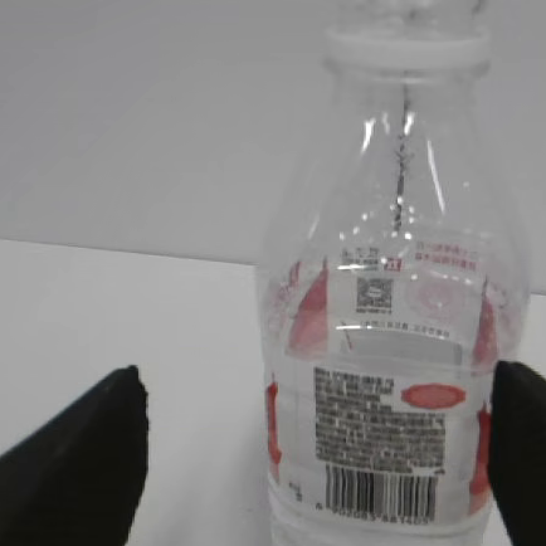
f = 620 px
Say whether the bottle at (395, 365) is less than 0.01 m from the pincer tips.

No

